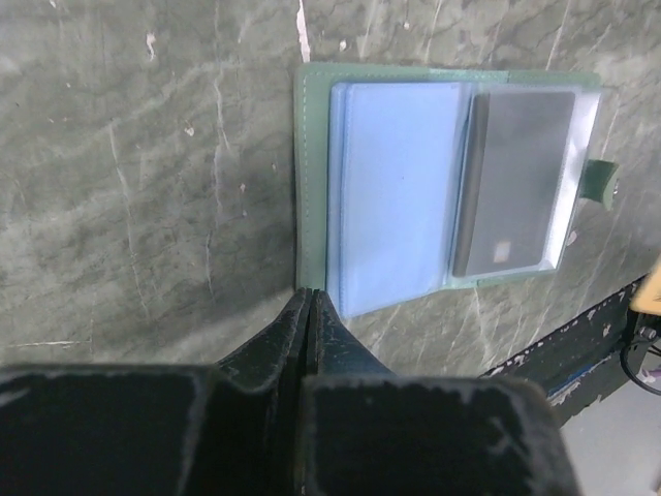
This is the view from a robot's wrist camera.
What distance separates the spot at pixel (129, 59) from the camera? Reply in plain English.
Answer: About 11.2 cm.
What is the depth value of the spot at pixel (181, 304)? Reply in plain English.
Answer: 14.4 cm, roughly.
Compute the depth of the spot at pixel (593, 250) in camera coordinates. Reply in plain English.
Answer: Depth: 27.9 cm.
